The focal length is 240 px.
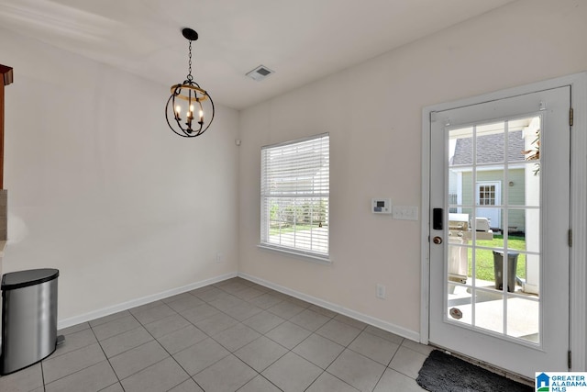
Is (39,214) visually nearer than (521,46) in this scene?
No

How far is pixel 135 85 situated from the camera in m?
3.02

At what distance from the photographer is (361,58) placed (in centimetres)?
263

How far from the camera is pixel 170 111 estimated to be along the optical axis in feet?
10.7

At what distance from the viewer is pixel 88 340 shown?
90.9 inches

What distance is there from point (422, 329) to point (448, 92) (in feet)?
7.23

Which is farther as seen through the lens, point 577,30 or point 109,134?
point 109,134

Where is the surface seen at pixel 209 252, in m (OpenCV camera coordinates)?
(-1.34, 0.91, 3.80)

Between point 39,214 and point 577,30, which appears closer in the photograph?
point 577,30

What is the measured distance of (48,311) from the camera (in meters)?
2.07

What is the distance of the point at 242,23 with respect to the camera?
2.14 meters

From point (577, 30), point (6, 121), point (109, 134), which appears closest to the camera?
point (577, 30)

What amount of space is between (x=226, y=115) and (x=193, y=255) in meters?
2.31

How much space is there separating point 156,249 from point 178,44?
2.49m

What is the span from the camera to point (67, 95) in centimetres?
256

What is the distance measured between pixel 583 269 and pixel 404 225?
46.0 inches

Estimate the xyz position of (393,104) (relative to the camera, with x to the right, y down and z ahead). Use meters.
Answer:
(1.03, -0.95, 2.47)

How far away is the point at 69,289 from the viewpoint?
8.43 feet

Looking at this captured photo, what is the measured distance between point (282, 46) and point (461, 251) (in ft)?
8.52

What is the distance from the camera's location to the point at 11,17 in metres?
2.09

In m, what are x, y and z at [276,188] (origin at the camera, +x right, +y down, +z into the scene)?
(-0.26, -0.11, 3.67)

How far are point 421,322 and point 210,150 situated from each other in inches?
139

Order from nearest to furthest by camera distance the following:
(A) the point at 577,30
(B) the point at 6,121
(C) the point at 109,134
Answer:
(A) the point at 577,30 → (B) the point at 6,121 → (C) the point at 109,134
